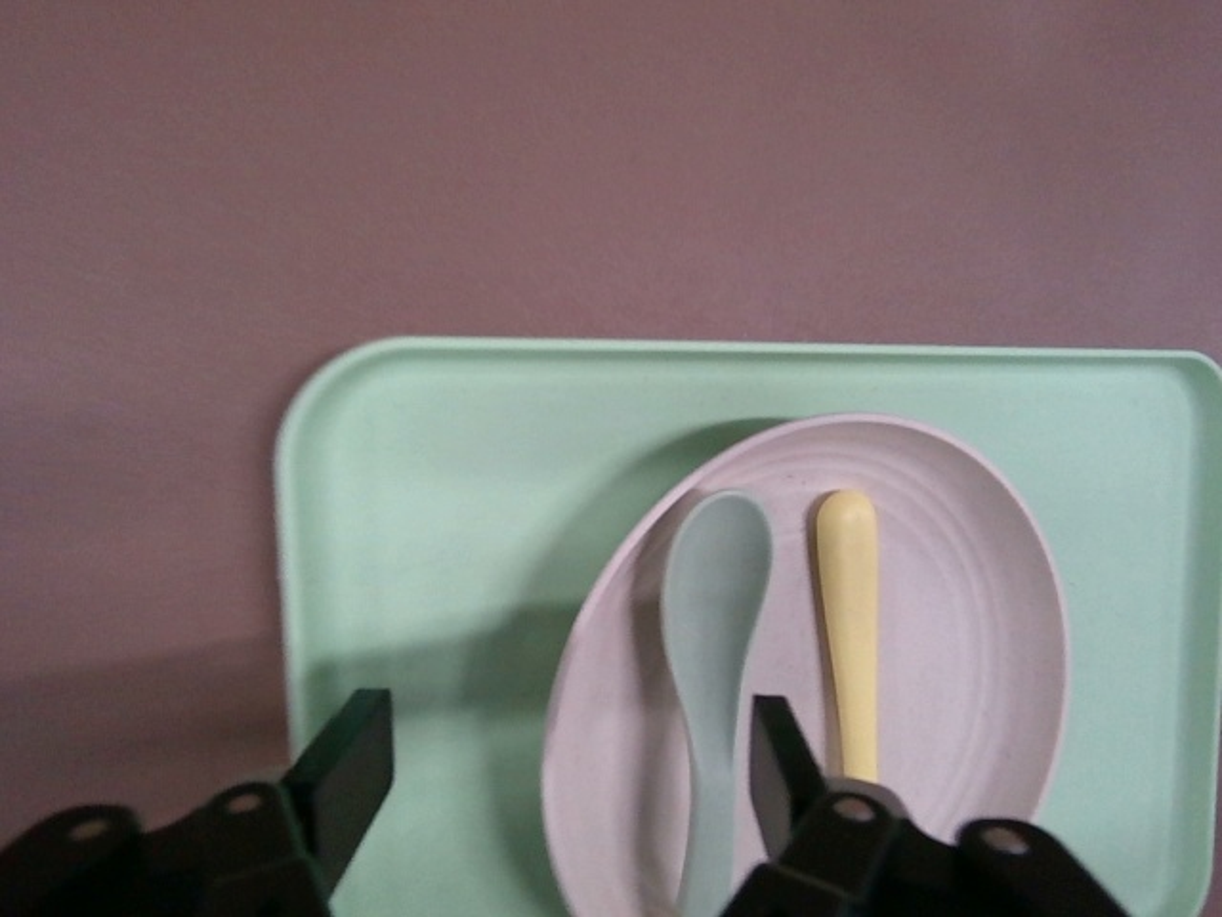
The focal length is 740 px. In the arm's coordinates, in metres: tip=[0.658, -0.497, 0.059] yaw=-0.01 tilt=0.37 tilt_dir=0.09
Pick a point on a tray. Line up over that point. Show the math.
Tray: at (440, 516)
Where the gripper would land: (511, 668)
Gap right in the image ~ -0.019 m
Gap up in the image ~ 0.047 m
Image right, in the arm's axes = (cos(yaw), sin(yaw)) = (cos(-0.01), sin(-0.01)) = (1.000, -0.010)
Image up, in the arm's axes = (-sin(yaw), cos(yaw)) = (0.010, 1.000)
Move = gap right * image right + gap up * image up = -0.019 * (1.000, -0.010) + 0.047 * (0.010, 1.000) = (-0.019, 0.047) m
Goal = tip + move = (0.658, -0.497) + (-0.019, 0.047) = (0.639, -0.450) m
Length of the move = sqrt((-0.019)**2 + 0.047**2) = 0.051 m
Lined up before the move (within 0.02 m)? 0.051 >= 0.02, so no
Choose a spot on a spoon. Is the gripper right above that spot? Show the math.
Spoon: at (709, 629)
Where the gripper would land: (511, 668)
Gap right in the image ~ 0.052 m
Gap up in the image ~ 0.012 m
Image right, in the arm's axes = (cos(yaw), sin(yaw)) = (cos(-0.01), sin(-0.01)) = (1.000, -0.010)
Image up, in the arm's axes = (-sin(yaw), cos(yaw)) = (0.010, 1.000)
Move = gap right * image right + gap up * image up = 0.052 * (1.000, -0.010) + 0.012 * (0.010, 1.000) = (0.052, 0.011) m
Goal = tip + move = (0.658, -0.497) + (0.052, 0.011) = (0.710, -0.486) m
Length of the move = sqrt(0.052**2 + 0.011**2) = 0.053 m
Lined up (within 0.02 m)? 0.053 >= 0.02, so no
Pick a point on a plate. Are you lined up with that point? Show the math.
Plate: at (955, 614)
Where the gripper would land: (511, 668)
Gap right in the image ~ 0.159 m
Gap up in the image ~ 0.002 m
Image right, in the arm's axes = (cos(yaw), sin(yaw)) = (cos(-0.01), sin(-0.01)) = (1.000, -0.010)
Image up, in the arm's axes = (-sin(yaw), cos(yaw)) = (0.010, 1.000)
Move = gap right * image right + gap up * image up = 0.159 * (1.000, -0.010) + 0.002 * (0.010, 1.000) = (0.159, 0.000) m
Goal = tip + move = (0.658, -0.497) + (0.159, 0.000) = (0.817, -0.497) m
Length of the move = sqrt(0.159**2 + 0.000**2) = 0.159 m
Lined up (within 0.02 m)? 0.159 >= 0.02, so no
